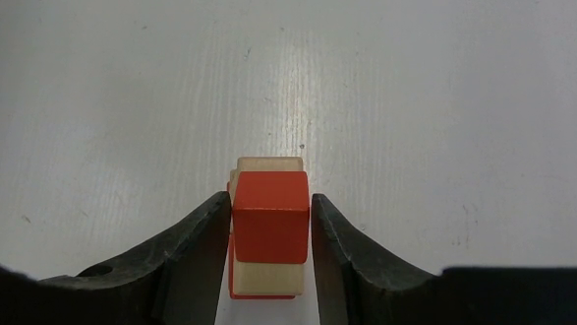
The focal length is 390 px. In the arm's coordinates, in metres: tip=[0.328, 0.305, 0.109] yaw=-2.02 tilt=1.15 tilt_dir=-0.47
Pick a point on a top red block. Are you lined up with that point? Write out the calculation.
Top red block: at (270, 225)
Spot straight below the gripper: (268, 202)
Gap right in the picture: about 0.001 m
Gap up in the picture: about -0.009 m
Picture right, in the arm's axes = (cos(yaw), sin(yaw)) = (cos(-2.02), sin(-2.02)) = (-0.434, -0.901)
Picture up, in the arm's axes = (-sin(yaw), cos(yaw)) = (0.901, -0.434)
Move = gap right * picture right + gap up * picture up = 0.001 * (-0.434, -0.901) + (-0.009) * (0.901, -0.434) = (-0.009, 0.003) m
Target = tip + move = (0.328, 0.305) + (-0.009, 0.003) = (0.319, 0.308) m
Distance to move = sqrt((-0.009)^2 + 0.003^2) = 0.009 m
Lined up (within 0.02 m)? 0.009 < 0.02, so yes
